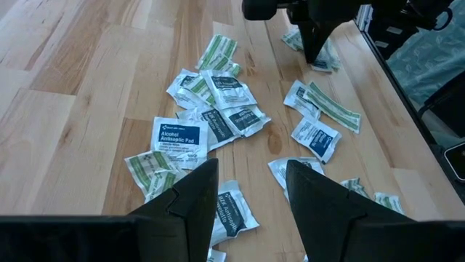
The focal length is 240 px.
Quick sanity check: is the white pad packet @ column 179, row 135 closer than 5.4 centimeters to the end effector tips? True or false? false
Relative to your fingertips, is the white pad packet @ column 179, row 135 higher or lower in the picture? higher
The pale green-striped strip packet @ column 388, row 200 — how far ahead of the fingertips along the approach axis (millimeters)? 121 millimeters
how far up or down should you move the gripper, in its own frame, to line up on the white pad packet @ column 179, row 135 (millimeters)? down by 23 millimeters
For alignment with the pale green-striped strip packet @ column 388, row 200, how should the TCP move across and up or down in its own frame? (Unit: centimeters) right by 16.0 centimeters; down by 10.3 centimeters
